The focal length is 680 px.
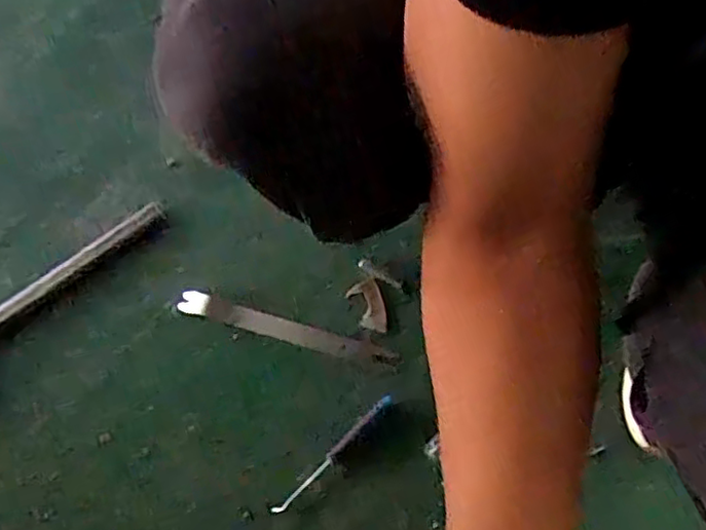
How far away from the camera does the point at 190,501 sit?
663 millimetres

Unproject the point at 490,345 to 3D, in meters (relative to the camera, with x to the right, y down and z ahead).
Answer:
(0.075, 0.044, 0.366)

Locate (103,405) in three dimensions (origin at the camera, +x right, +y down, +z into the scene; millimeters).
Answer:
(-254, 143, 689)

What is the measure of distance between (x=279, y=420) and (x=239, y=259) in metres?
0.174

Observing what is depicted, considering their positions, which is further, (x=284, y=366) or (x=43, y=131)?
(x=43, y=131)

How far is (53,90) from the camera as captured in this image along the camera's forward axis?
76.8 cm

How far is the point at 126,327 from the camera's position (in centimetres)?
70.2

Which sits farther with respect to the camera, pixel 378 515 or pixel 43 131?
pixel 43 131

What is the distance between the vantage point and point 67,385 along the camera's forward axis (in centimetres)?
69.0

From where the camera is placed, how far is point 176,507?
661 millimetres

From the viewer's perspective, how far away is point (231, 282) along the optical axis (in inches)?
28.19

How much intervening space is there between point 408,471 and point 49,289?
1.351 feet

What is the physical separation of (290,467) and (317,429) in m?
0.046

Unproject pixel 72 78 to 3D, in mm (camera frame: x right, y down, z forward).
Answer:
(-310, -205, 772)

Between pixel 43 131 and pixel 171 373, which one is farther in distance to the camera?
pixel 43 131

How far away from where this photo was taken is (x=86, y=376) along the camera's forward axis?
693 millimetres

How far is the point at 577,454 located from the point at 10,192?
640 mm

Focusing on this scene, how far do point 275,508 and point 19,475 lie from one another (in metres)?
0.259

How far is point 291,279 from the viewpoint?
0.714 metres

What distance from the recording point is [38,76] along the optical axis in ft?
2.475

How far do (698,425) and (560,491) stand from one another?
3.20 inches
